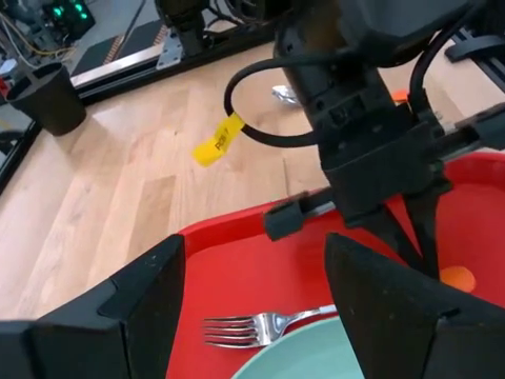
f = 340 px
Operator: How far forward must the end effector still travel before its fingertips draw level with the fork at (238, 332)? A rough figure will do. Tell me briefly.
Robot: 128 millimeters in the pointing direction.
Operator: Need to know: does aligning with the smooth mint plate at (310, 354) require a leftward move of the jaws?
Robot: No.
Operator: Along the gripper frame's vertical axis, how far is the fork at (238, 332) from where the gripper points? A rough figure will do. Tell me briefly.
Robot: Just 148 millimeters down.
Operator: How far off is the smooth mint plate from whoever took this picture? A rough figure will do. Answer in a sentence.
Robot: Its depth is about 230 millimeters.
Operator: In the image seen by the wrist camera, must the arm shift upward or downward to aim at the smooth mint plate? Tell me briefly.
Robot: Should be down.
